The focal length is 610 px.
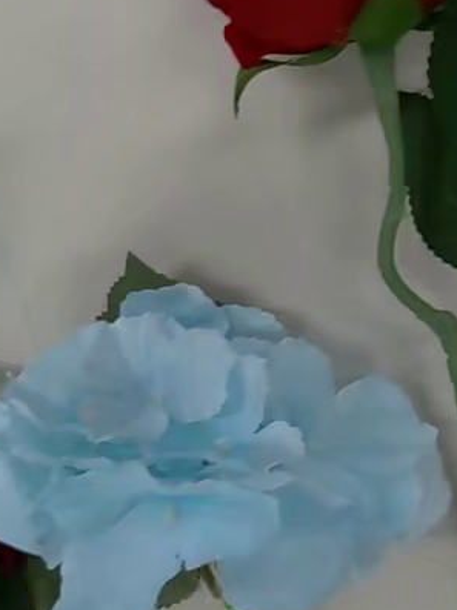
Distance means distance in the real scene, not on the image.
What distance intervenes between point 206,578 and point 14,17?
237mm

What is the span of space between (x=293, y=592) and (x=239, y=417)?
0.147 feet

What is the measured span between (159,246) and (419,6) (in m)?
0.12

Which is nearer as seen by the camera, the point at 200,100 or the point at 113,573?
the point at 113,573

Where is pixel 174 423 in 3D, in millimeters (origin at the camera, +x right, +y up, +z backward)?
(-15, -33, -169)

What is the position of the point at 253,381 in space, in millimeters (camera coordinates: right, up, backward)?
(7, -21, -166)

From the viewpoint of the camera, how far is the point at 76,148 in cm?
22.1

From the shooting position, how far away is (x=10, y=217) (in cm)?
24.3

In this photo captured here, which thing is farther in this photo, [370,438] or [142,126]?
[142,126]

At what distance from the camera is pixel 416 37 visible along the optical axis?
16.8 cm

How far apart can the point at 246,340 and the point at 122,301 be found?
52 millimetres

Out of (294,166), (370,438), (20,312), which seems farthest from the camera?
(20,312)

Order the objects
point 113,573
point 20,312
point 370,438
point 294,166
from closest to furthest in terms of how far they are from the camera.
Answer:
1. point 113,573
2. point 370,438
3. point 294,166
4. point 20,312

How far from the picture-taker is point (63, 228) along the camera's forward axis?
23.5 cm

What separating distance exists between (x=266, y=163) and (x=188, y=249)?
0.04 meters

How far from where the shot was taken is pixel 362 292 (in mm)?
199

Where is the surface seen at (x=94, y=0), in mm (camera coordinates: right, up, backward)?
(-45, 103, -200)

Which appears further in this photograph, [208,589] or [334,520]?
[208,589]

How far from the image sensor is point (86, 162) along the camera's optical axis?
0.727 feet

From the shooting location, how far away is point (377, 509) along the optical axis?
0.534 ft

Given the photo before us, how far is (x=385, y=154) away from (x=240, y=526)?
114mm

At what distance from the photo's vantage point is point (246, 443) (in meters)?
0.16

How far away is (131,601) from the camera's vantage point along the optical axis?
5.70 inches
